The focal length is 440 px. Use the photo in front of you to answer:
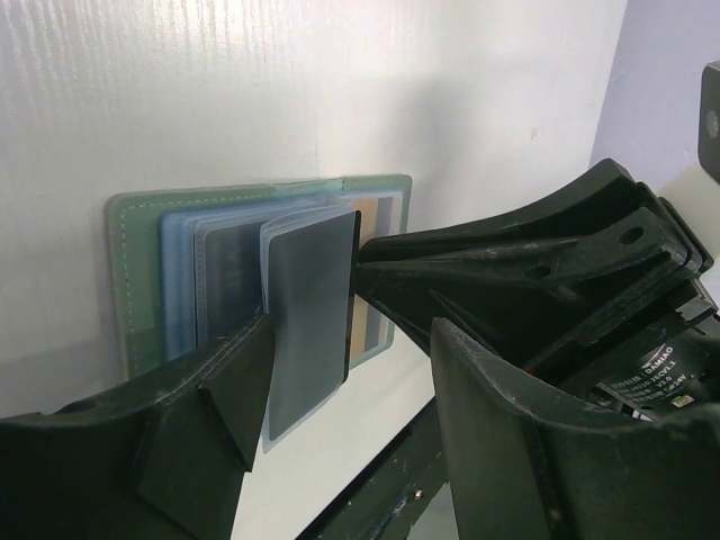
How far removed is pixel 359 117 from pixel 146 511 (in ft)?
0.550

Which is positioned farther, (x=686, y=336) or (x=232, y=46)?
(x=686, y=336)

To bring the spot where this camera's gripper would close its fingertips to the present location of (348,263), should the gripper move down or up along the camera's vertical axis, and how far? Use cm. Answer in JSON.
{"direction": "up", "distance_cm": 2.1}

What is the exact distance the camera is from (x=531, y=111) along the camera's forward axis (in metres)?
0.365

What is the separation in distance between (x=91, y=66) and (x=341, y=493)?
27.0 centimetres

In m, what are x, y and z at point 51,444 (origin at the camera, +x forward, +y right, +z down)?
(0.047, -0.034, 0.018)

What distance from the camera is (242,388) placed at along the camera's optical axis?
0.112 m

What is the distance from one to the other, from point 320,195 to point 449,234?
62mm

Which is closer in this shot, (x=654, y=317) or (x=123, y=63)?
(x=123, y=63)

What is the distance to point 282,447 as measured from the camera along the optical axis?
0.217 meters

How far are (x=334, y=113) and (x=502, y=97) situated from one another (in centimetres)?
17.8

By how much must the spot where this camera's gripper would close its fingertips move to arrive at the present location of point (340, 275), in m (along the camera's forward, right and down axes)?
(0.032, -0.006, -0.016)

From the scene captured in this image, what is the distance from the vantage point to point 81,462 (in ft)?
0.170

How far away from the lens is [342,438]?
265 millimetres

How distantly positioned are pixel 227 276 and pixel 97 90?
6.5cm

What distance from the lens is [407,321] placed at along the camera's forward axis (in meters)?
0.199

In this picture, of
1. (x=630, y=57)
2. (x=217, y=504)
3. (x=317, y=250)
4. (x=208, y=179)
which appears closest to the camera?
(x=217, y=504)

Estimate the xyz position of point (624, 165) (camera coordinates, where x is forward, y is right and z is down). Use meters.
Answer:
(0.631, 0.376, -0.157)

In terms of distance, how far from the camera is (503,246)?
18.4 cm

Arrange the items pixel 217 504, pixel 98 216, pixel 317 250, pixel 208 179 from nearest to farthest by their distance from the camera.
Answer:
pixel 217 504
pixel 98 216
pixel 208 179
pixel 317 250

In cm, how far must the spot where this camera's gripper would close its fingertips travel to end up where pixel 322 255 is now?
3.2

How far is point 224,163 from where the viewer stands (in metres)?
0.147

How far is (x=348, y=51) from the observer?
0.178 m

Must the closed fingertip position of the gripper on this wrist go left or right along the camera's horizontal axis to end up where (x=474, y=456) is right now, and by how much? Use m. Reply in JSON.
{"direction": "right", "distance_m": 0.026}

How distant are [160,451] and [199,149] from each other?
0.323ft

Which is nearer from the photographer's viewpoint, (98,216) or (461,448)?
(461,448)

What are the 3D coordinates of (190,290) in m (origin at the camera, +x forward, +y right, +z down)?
(0.142, -0.056, 0.005)
